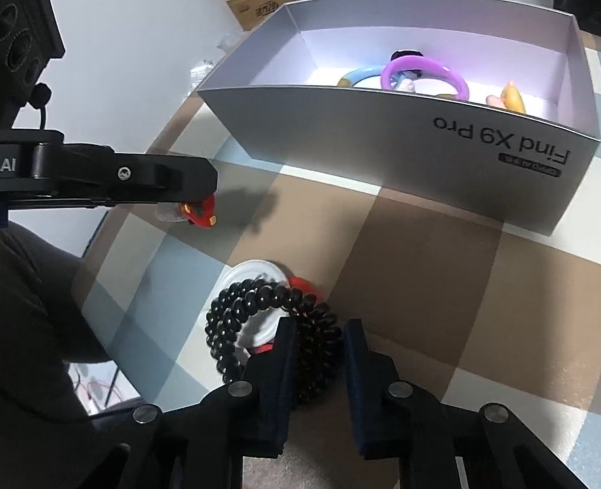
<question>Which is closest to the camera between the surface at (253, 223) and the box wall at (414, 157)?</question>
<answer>the box wall at (414, 157)</answer>
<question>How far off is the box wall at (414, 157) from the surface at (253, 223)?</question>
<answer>approximately 9.5 cm</answer>
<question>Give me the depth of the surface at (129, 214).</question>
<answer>approximately 23.2 cm</answer>
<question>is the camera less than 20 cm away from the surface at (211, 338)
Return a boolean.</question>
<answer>true</answer>
